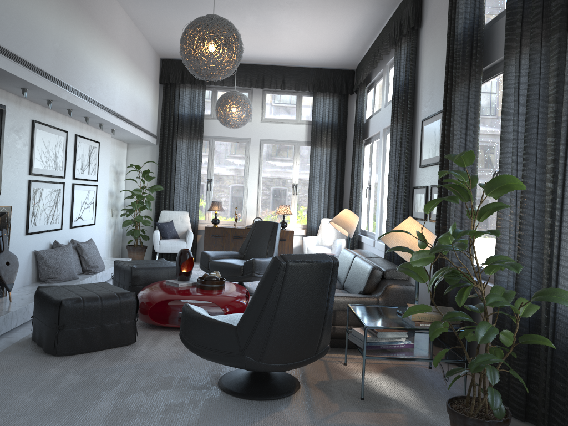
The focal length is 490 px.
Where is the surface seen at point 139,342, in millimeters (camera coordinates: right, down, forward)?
(-1047, 1081, 3562)

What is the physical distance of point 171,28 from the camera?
6590 millimetres

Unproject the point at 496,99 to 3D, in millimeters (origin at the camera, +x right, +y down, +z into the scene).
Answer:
(1462, -648, 3379)

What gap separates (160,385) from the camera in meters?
2.77

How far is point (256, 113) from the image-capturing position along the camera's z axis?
323 inches

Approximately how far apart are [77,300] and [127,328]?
41 centimetres

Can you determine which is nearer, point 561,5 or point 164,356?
point 561,5

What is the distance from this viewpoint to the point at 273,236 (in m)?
5.85

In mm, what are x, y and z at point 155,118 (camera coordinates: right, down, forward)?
(-2075, -1201, 7943)

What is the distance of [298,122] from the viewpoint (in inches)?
324

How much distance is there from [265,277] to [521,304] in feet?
3.73

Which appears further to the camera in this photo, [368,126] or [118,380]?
[368,126]

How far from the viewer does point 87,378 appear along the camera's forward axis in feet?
9.36

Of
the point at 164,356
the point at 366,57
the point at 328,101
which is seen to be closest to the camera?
the point at 164,356

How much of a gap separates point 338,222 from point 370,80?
9.41ft

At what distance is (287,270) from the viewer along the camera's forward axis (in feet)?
7.82

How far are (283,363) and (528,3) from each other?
2.37 m

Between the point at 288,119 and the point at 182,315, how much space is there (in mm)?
5767

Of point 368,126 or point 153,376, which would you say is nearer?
point 153,376

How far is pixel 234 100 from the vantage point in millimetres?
6463

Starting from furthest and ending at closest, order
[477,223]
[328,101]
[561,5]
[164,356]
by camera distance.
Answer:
[328,101] > [477,223] > [164,356] > [561,5]

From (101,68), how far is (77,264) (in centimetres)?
214

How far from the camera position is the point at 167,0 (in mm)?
5635
